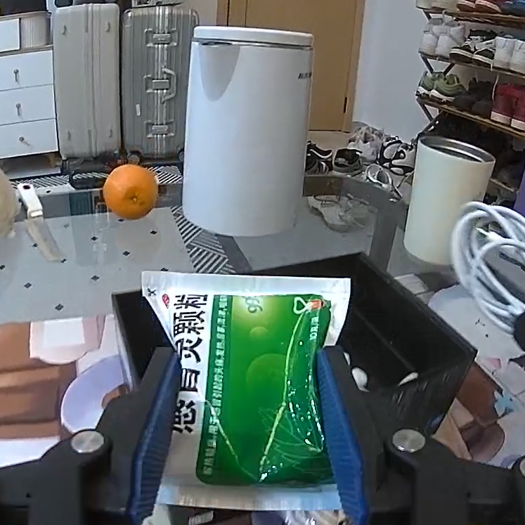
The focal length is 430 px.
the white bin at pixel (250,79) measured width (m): 0.133
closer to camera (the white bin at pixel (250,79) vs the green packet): green packet
